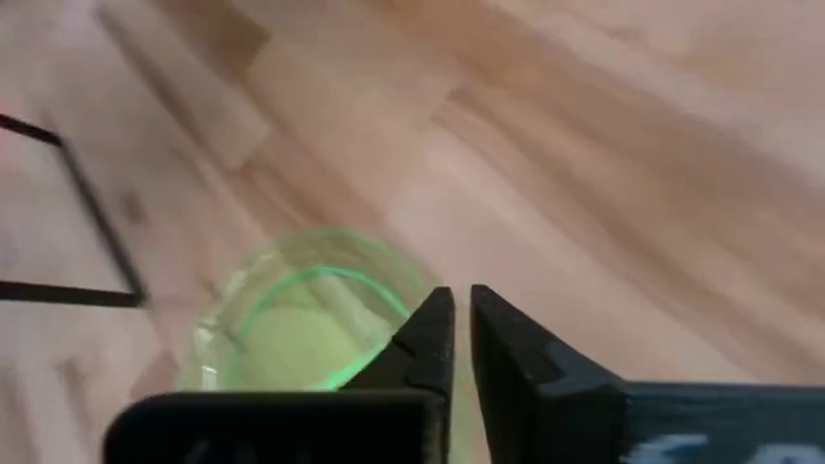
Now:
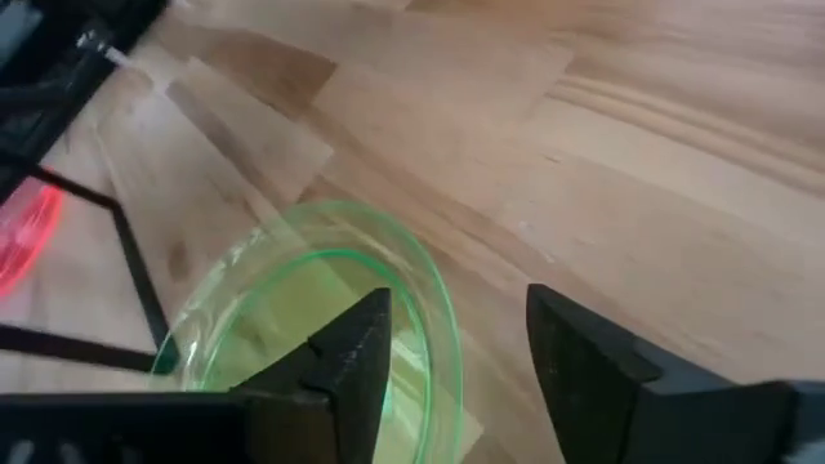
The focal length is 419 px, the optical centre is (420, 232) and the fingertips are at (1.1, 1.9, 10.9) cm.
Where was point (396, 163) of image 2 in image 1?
[319, 151]
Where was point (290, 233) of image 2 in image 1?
[235, 203]
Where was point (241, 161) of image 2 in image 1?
[184, 119]
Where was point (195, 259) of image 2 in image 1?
[151, 212]
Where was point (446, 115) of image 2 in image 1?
[358, 113]
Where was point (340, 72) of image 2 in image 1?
[273, 45]
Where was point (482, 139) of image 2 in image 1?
[382, 143]
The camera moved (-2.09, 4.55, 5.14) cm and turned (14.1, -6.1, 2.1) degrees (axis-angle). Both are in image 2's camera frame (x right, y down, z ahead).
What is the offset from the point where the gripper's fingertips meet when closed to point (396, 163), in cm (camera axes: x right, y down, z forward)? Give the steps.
Same point in image 1: (319, 151)
Lens distortion: small
Without the rotation = (319, 151) rotated by (-14.1, 6.1, -2.1) degrees = (366, 259)
Disparity in y = 259 - 163 = 96 px
Pixels from centre = 259 - 232 = 27 px
Depth = (focal length * move down - pixels from centre * move ahead) / disparity = (419 * 4.55 - 27 * 5.14) / 96 = (1906.45 - 138.78) / 96 = 1767.67 / 96 = 18.4 cm
Right of the camera = (x - centre x) * depth / focal length = (396 - 420) * 18.4 / 419 = -1.1 cm
Down from the camera = (y - centre y) * depth / focal length = (163 - 232) * 18.4 / 419 = -3.0 cm
From the fingertips = (right, down, depth) - fingertips = (-1.1, -3.0, 18.4) - (1.1, 1.9, 10.9) = (-2.2, -4.9, 7.5) cm
Between the fingers? no
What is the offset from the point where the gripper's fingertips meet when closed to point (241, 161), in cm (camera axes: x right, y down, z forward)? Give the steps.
Same point in image 1: (184, 119)
Lens distortion: small
Without the rotation = (184, 119) rotated by (-14.1, 6.1, -2.1) degrees = (244, 235)
Disparity in y = 235 - 161 = 74 px
Pixels from centre = 235 - 232 = 3 px
Depth = (focal length * move down - pixels from centre * move ahead) / disparity = (419 * 4.55 - 3 * 5.14) / 74 = (1906.45 - 15.42) / 74 = 1891.03 / 74 = 25.6 cm
Right of the camera = (x - centre x) * depth / focal length = (241 - 420) * 25.6 / 419 = -10.9 cm
Down from the camera = (y - centre y) * depth / focal length = (161 - 232) * 25.6 / 419 = -4.3 cm
From the fingertips = (right, down, depth) - fingertips = (-10.9, -4.3, 25.6) - (1.1, 1.9, 10.9) = (-12.0, -6.2, 14.7) cm
Between the fingers? no
